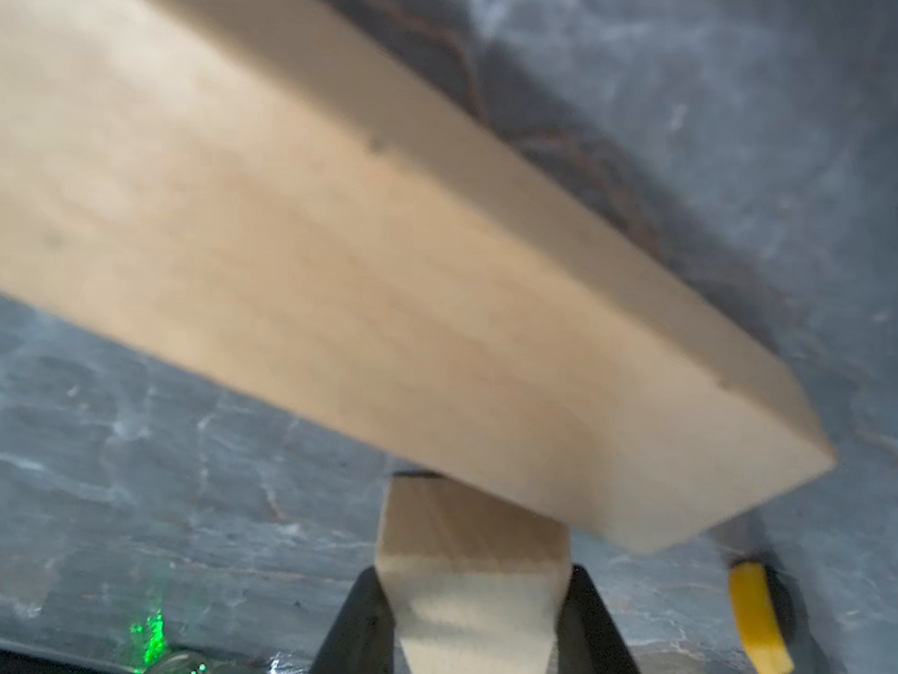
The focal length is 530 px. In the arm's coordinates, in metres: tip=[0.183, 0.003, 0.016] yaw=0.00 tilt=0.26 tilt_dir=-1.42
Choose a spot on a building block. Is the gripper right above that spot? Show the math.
Building block: pixel (475, 637)
Spot straight below the gripper: (479, 611)
Offset right in the picture ≈ -0.001 m
Offset up in the picture ≈ -0.004 m
Picture right, in the arm's axes = (cos(yaw), sin(yaw)) = (cos(0.00), sin(0.00)) = (1.000, 0.000)
Picture up, in the arm's axes = (-sin(yaw), cos(yaw)) = (0.000, 1.000)
Move = offset right × picture right + offset up × picture up = -0.001 × (1.000, 0.000) + (-0.004) × (0.000, 1.000) = (-0.001, -0.004) m
Target = tip + move = (0.183, 0.003) + (-0.001, -0.004) = (0.182, -0.001) m
Length of the move = √((-0.001)² + (-0.004)²) = 0.004 m
Lined up (within 0.02 m)? 0.004 < 0.02, so yes
